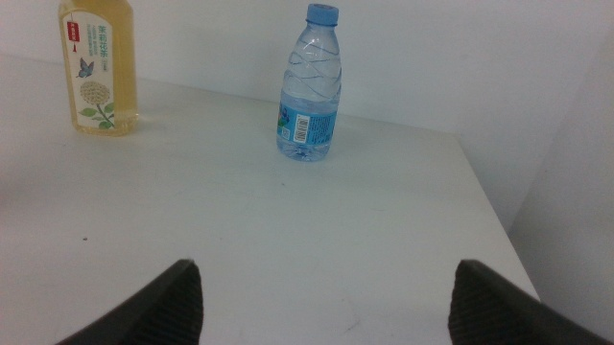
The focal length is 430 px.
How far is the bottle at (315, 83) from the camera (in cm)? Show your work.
Real size ≈ 6.0 cm
Edge pixels: (284, 78), (340, 87)
Size in the image = sqrt((340 - 284)^2 + (87 - 78)^2) = 57 px
Distance = focal length * real size / size in the image = 430 * 6.0 / 57 = 45.3 cm
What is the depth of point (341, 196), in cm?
45.1
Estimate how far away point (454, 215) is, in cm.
45.6
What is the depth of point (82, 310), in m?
0.281
